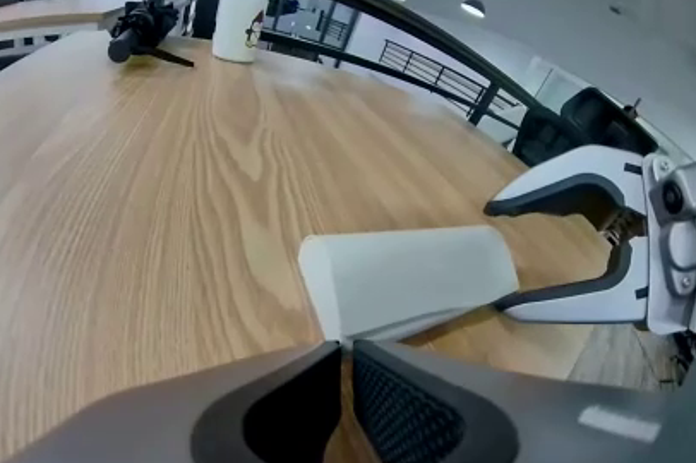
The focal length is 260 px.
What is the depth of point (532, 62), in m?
3.865
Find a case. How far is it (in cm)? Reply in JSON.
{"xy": [407, 278], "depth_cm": 14.0}
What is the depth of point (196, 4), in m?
0.531
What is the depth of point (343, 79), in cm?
59.3
